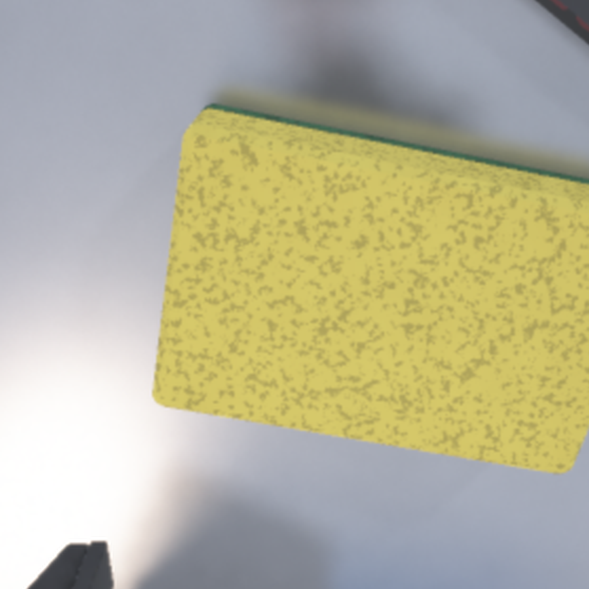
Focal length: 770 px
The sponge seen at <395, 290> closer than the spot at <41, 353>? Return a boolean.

true

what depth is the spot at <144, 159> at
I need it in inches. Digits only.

7.9

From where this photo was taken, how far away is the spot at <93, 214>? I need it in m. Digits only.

0.208

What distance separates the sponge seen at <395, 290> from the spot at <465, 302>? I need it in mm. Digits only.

17

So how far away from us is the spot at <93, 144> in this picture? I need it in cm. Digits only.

20.1

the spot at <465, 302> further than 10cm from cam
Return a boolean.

true

